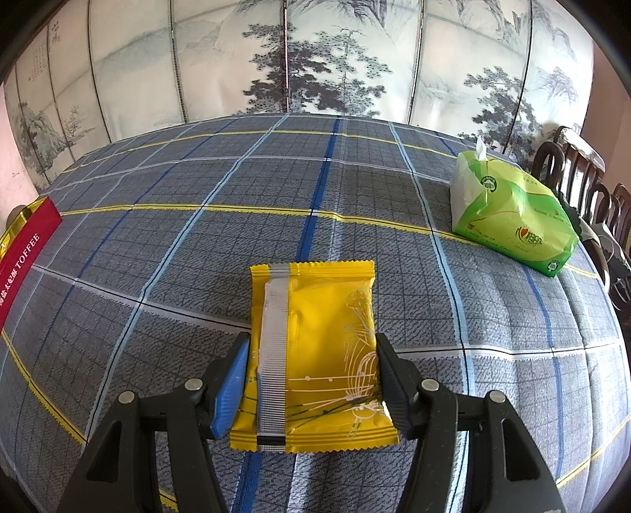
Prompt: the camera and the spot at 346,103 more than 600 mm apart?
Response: yes

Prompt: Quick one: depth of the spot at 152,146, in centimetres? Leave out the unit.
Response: 35.8

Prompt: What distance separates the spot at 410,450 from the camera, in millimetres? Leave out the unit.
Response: 85

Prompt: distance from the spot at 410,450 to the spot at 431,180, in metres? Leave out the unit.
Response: 0.268

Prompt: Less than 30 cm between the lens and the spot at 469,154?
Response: yes

